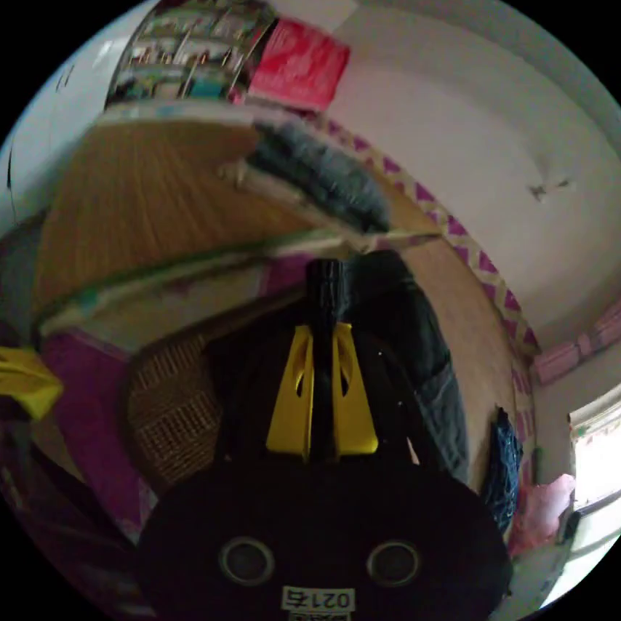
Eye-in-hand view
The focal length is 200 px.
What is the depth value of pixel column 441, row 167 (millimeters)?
1278 mm
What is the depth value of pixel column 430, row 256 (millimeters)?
911 mm
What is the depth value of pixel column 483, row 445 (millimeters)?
383 mm
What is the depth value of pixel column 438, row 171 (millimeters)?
1308 mm
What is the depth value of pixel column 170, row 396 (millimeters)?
195 mm
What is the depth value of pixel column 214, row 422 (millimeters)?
203 mm
